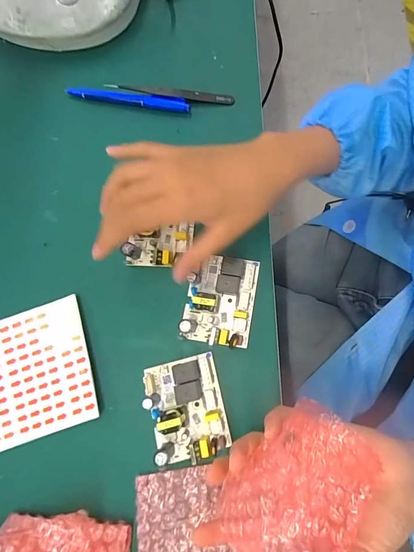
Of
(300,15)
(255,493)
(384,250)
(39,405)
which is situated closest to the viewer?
(255,493)

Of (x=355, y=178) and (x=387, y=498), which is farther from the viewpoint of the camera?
(x=355, y=178)

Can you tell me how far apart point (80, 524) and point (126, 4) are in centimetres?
48.8

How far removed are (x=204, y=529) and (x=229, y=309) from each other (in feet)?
0.527

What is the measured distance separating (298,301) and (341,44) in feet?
3.879

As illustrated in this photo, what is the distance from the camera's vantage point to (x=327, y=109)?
11.03 inches

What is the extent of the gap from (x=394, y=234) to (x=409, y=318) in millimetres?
111

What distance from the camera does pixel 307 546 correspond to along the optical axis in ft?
0.651

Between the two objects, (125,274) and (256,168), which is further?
(125,274)

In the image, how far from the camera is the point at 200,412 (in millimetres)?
304

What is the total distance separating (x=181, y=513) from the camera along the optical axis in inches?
11.45

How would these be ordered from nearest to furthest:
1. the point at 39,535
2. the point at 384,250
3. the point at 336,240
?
the point at 39,535 < the point at 384,250 < the point at 336,240

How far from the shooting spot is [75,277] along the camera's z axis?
33.7 centimetres

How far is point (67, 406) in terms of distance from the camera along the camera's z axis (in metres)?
0.321

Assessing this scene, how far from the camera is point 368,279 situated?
0.429 m

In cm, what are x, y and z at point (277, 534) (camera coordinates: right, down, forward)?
(4.4, 15.0, 20.1)

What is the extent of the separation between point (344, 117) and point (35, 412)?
37.5 centimetres

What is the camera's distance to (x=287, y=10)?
1.095 metres

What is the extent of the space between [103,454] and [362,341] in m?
0.281

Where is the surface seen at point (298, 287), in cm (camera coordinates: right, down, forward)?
(13.7, 1.5, 47.2)

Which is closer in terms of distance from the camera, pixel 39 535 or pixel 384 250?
pixel 39 535

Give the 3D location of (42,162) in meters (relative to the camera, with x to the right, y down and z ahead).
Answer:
(-0.164, -0.120, 0.373)

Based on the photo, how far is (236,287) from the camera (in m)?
0.302
